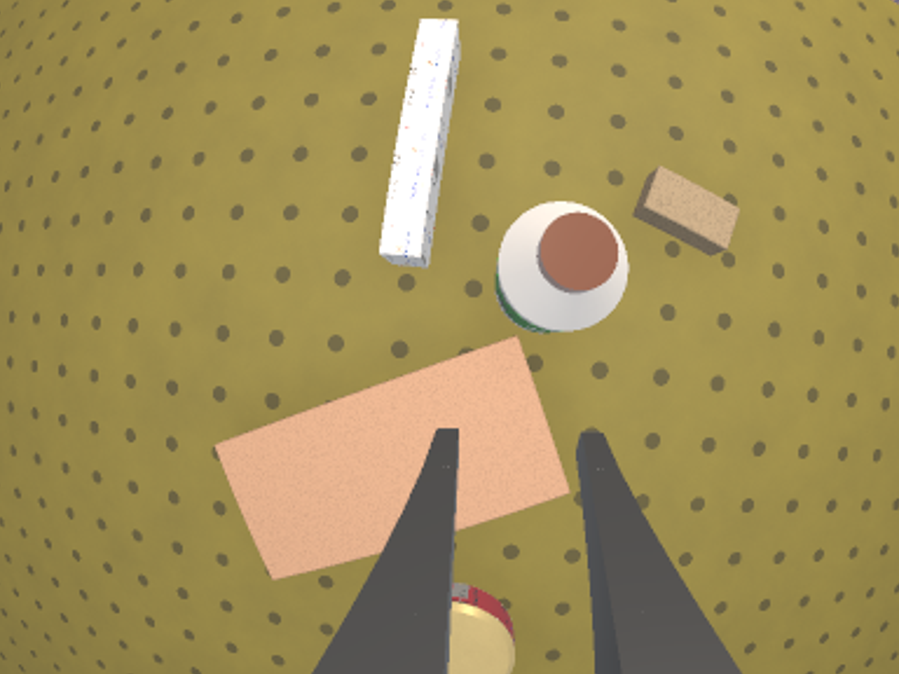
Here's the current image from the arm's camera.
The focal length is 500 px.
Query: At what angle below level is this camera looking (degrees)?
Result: 86 degrees
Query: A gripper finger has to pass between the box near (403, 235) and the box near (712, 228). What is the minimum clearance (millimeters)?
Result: 122 millimeters
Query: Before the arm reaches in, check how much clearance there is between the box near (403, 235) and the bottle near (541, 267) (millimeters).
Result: 41 millimeters
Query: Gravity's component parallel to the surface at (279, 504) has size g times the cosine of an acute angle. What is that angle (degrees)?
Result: 90 degrees
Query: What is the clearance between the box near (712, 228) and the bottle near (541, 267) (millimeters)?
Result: 44 millimeters
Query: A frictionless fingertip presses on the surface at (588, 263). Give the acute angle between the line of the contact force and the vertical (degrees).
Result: 0 degrees
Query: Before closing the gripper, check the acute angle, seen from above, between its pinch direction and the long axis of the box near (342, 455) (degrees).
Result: 21 degrees
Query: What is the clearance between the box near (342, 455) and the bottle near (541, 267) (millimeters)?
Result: 6 millimeters
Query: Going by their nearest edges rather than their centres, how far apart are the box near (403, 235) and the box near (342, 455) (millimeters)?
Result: 57 millimeters
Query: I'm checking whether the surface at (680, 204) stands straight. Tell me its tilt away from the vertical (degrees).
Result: 89 degrees
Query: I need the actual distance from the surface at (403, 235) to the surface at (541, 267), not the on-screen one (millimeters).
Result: 101 millimeters
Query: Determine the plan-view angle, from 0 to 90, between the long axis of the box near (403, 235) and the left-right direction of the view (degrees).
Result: 83 degrees
